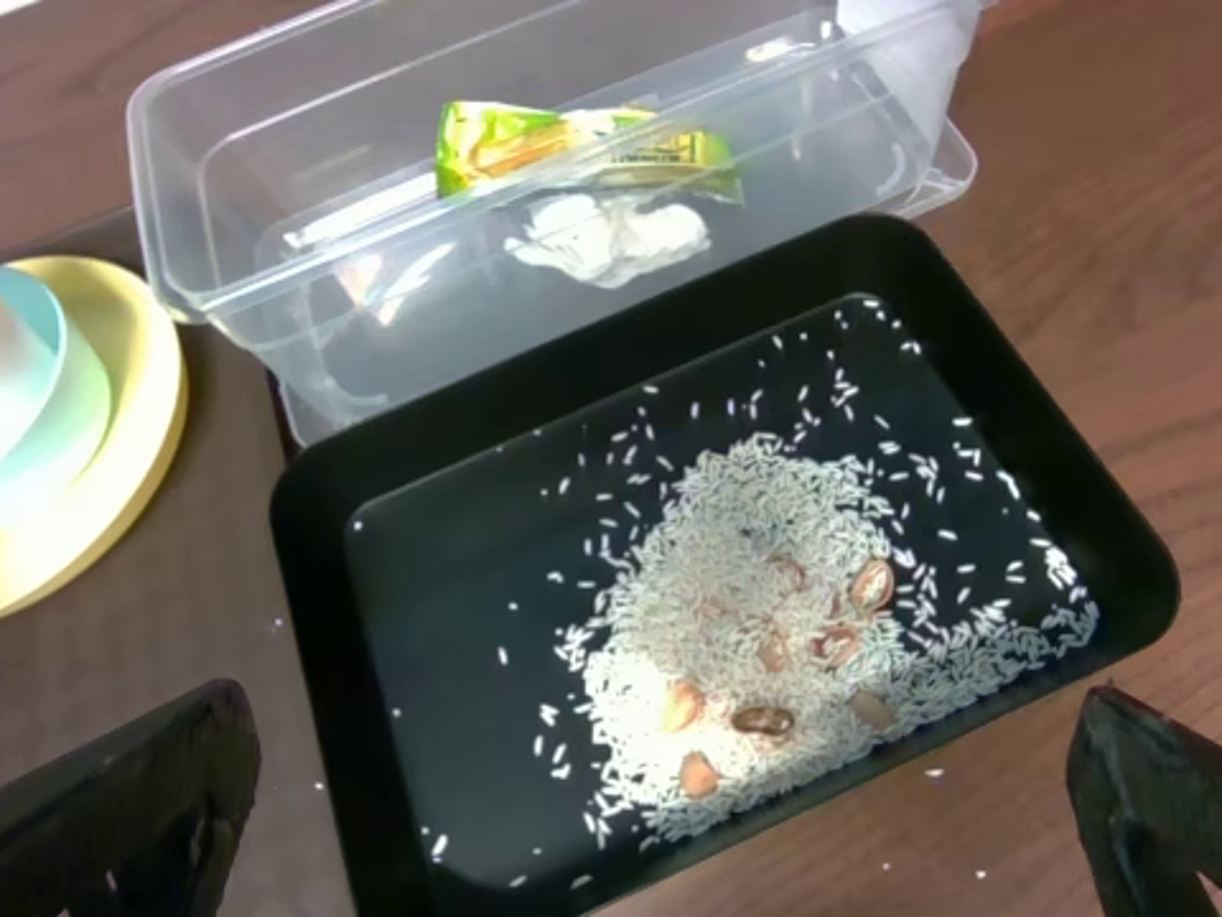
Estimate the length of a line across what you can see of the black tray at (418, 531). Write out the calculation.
Physical span ≈ 27.3 cm
Edges: (318, 735), (1061, 413)
Apparent span = √((1061 - 318)² + (735 - 413)²) = 810 px
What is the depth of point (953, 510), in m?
0.303
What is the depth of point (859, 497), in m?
0.310
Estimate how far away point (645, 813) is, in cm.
27.3
